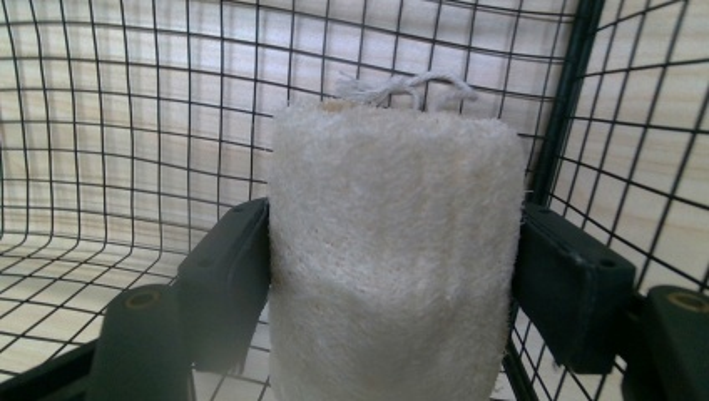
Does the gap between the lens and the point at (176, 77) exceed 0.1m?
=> Yes
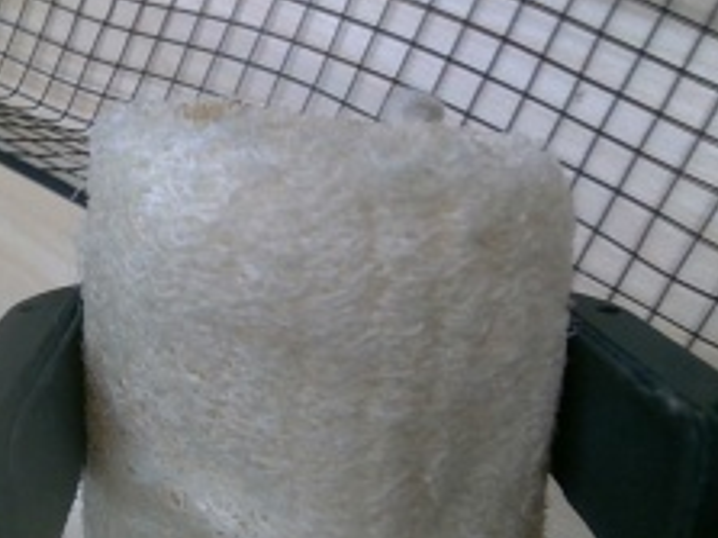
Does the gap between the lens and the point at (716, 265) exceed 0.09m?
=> Yes
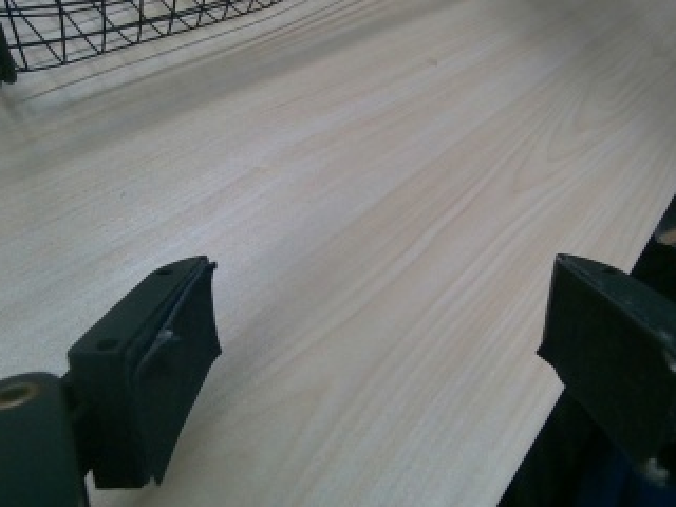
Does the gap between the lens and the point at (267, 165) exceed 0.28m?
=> No
